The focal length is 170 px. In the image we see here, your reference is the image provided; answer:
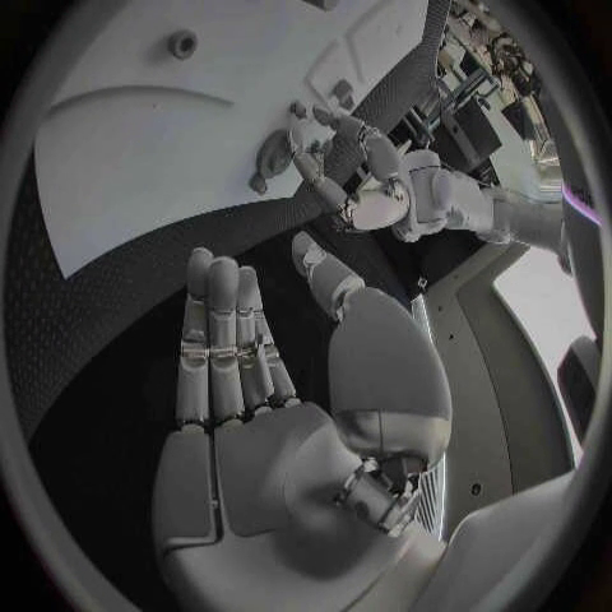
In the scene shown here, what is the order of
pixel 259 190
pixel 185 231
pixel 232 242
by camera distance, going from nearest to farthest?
pixel 185 231, pixel 259 190, pixel 232 242

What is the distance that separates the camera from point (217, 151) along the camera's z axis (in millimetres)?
125

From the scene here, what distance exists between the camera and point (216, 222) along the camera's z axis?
0.715ft

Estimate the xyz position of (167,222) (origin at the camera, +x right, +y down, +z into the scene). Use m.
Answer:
(-0.136, -0.068, 0.134)

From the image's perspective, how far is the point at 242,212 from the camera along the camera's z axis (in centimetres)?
26.0

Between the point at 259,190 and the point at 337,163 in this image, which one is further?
the point at 337,163

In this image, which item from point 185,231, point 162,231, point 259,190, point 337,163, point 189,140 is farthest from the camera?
point 337,163

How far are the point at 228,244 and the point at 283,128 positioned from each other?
0.194 m

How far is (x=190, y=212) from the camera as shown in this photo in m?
0.154

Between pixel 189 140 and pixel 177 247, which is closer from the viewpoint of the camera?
pixel 189 140

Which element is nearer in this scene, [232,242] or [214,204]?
[214,204]

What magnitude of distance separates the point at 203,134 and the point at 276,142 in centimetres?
9.1

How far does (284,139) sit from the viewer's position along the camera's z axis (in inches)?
6.71

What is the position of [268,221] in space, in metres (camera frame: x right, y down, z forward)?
(-0.077, -0.157, 0.375)

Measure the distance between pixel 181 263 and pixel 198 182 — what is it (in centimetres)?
11.2

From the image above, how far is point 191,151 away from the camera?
10.3 centimetres

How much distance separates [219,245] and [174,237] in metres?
0.114

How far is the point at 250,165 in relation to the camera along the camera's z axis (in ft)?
0.584

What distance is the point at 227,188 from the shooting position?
0.178 meters

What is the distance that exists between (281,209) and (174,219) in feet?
0.925

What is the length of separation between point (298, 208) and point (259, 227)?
6.90 inches

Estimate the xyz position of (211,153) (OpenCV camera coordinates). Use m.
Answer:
(-0.084, -0.112, 0.121)

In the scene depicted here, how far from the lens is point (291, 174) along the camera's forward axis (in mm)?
277
